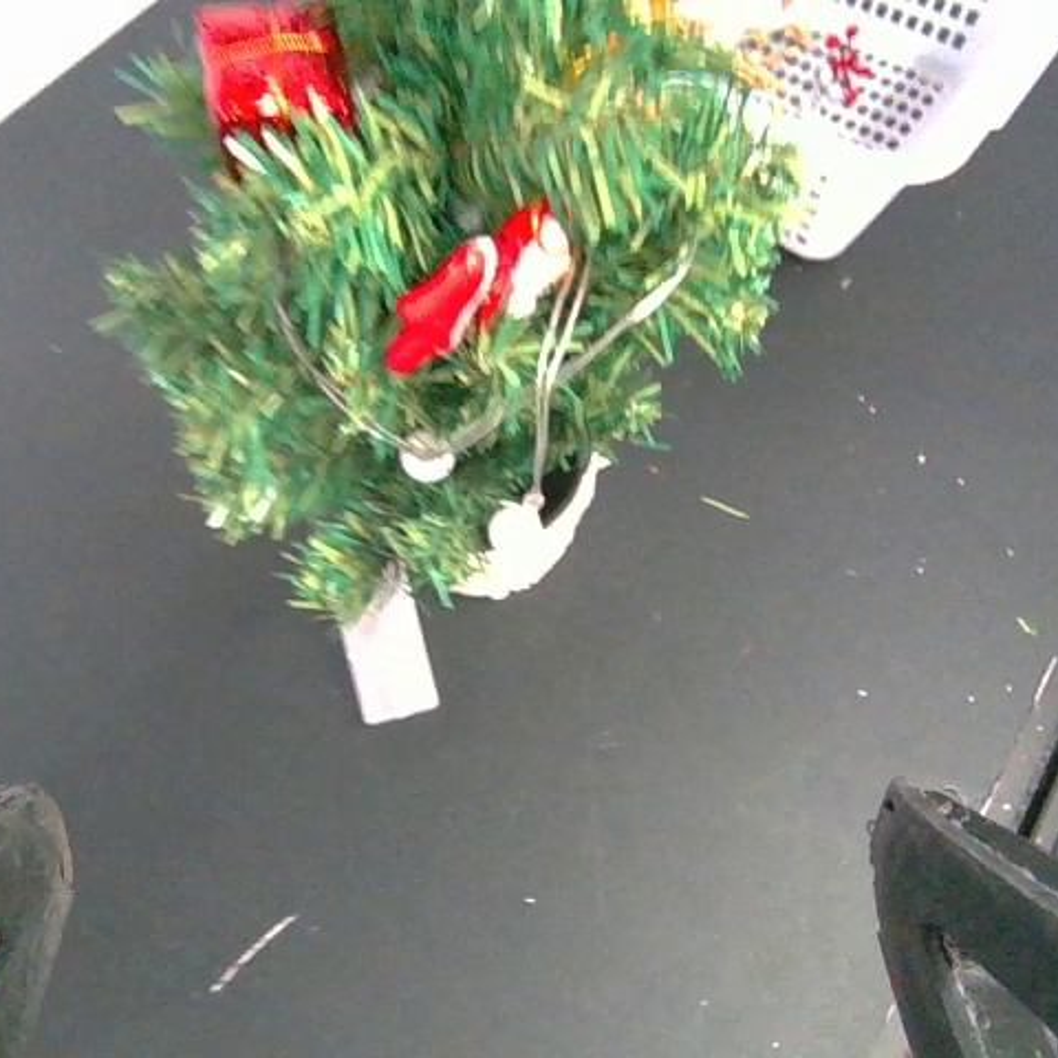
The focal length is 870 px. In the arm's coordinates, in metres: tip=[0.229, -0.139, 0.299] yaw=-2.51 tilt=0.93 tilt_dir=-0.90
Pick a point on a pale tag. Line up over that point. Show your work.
Pale tag: pixel (391, 655)
Going straight down, the gripper lands at: (516, 947)
Offset right in the image ~ -0.053 m
Offset up in the image ~ 0.116 m
Image right, in the arm's axes = (cos(yaw), sin(yaw)) = (cos(-2.51), sin(-2.51)) = (-0.807, -0.590)
Image up, in the arm's axes = (-sin(yaw), cos(yaw)) = (0.590, -0.807)
Move = offset right * image right + offset up * image up = -0.053 * (-0.807, -0.590) + 0.116 * (0.590, -0.807) = (0.111, -0.062) m
Goal = tip + move = (0.229, -0.139) + (0.111, -0.062) = (0.340, -0.201) m
Distance to move = sqrt(0.111**2 + (-0.062)**2) = 0.127 m
Lined up to begin with (within 0.02 m)? 0.127 >= 0.02, so no
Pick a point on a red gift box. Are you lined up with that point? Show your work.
Red gift box: pixel (270, 54)
Going straight down, the gripper lands at: (516, 947)
Offset right in the image ~ -0.053 m
Offset up in the image ~ 0.182 m
Image right, in the arm's axes = (cos(yaw), sin(yaw)) = (cos(-2.51), sin(-2.51)) = (-0.807, -0.590)
Image up, in the arm's axes = (-sin(yaw), cos(yaw)) = (0.590, -0.807)
Move = offset right * image right + offset up * image up = -0.053 * (-0.807, -0.590) + 0.182 * (0.590, -0.807) = (0.150, -0.116) m
Goal = tip + move = (0.229, -0.139) + (0.150, -0.116) = (0.379, -0.255) m
Distance to move = sqrt(0.150**2 + (-0.116)**2) = 0.190 m
Lined up (within 0.02 m)? 0.190 >= 0.02, so no
